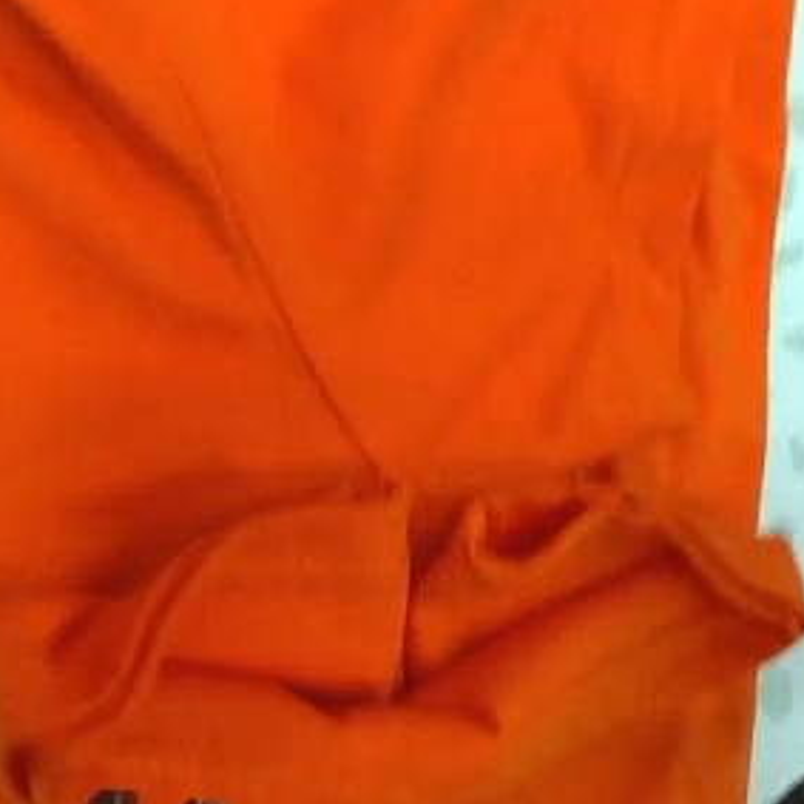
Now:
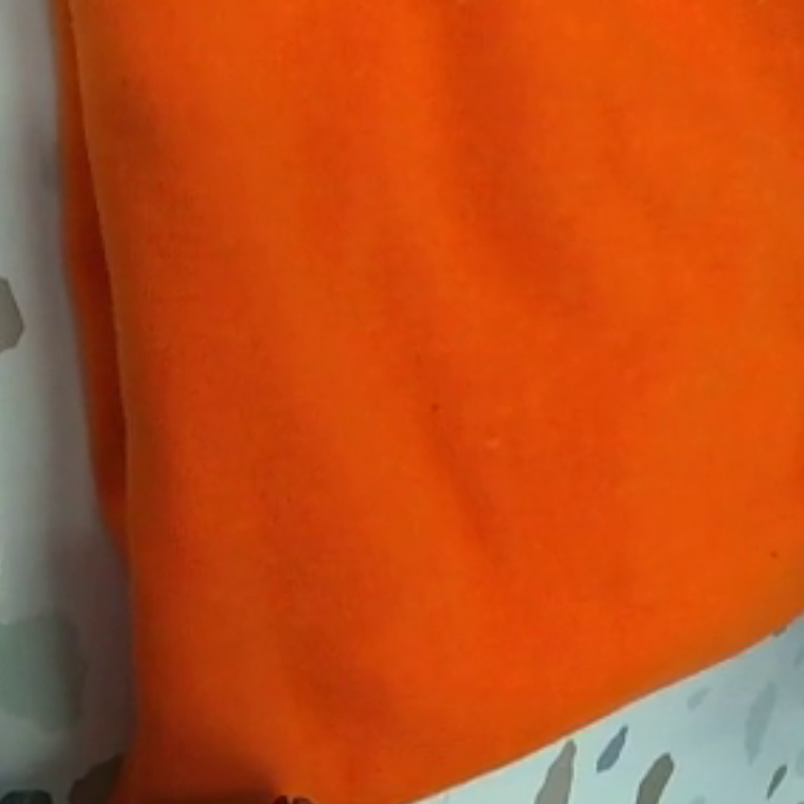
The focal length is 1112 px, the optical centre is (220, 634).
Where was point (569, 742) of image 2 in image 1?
out of view
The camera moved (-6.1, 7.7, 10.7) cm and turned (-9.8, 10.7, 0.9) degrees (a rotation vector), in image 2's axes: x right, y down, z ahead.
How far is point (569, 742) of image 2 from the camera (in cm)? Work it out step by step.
In image 1: out of view, so can't triangulate
Depth ≈ 22.8 cm
